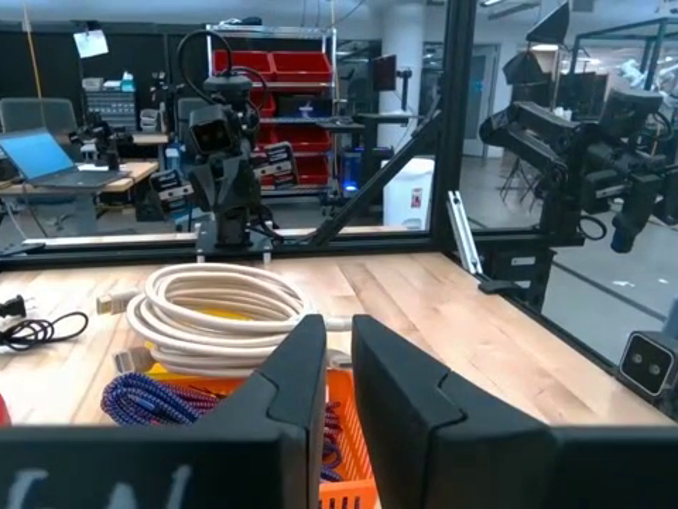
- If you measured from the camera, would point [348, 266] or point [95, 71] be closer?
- I'd say point [348, 266].
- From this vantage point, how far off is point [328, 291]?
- Roughly 2.1 feet from the viewpoint.
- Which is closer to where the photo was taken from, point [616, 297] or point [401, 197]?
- Point [616, 297] is closest.
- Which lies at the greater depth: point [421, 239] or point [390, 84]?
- It would be point [390, 84].
